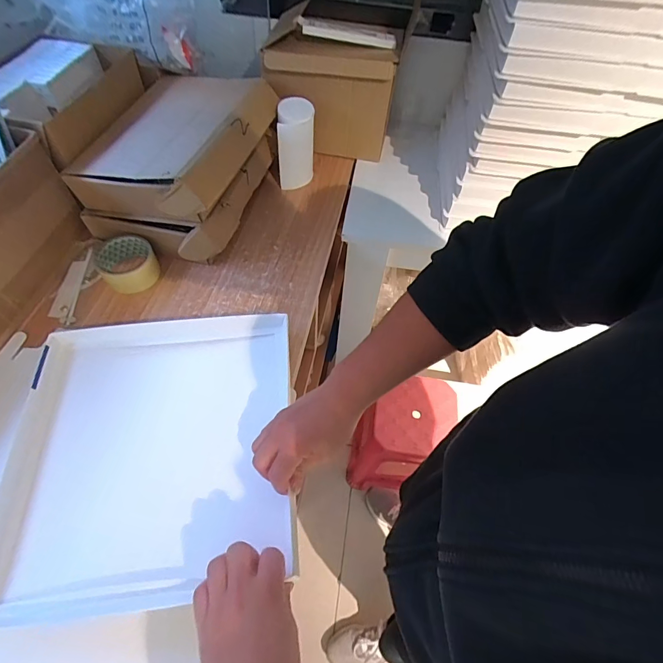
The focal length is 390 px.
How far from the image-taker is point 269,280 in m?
0.627

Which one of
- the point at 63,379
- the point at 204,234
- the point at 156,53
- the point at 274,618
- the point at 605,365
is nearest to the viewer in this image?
the point at 605,365

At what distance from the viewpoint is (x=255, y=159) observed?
2.251 ft

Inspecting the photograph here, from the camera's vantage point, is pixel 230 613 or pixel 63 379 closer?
pixel 230 613

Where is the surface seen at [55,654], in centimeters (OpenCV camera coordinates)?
(-26.9, 31.5, 37.7)

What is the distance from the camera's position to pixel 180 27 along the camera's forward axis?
645mm

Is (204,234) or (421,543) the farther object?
(204,234)

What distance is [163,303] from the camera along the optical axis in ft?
1.937

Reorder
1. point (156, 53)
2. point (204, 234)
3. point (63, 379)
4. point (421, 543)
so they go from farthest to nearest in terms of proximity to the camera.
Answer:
point (156, 53)
point (204, 234)
point (63, 379)
point (421, 543)

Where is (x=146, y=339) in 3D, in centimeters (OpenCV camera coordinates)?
(-25.2, 1.2, 52.6)

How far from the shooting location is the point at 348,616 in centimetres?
106.0

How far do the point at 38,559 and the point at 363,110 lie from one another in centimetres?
84.1

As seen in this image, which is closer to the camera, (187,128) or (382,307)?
(187,128)

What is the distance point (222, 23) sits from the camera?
0.754m

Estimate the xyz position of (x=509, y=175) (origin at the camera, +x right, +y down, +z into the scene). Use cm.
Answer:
(29.1, -25.6, 63.2)

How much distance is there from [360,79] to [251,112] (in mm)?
211

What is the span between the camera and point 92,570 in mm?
411

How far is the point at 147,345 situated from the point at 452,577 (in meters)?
0.457

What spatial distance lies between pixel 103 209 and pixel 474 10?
0.772 meters

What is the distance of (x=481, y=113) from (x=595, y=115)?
15.1 cm

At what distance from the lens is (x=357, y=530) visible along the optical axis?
1.186m

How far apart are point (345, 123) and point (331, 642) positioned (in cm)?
125.0

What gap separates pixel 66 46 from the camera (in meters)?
0.632
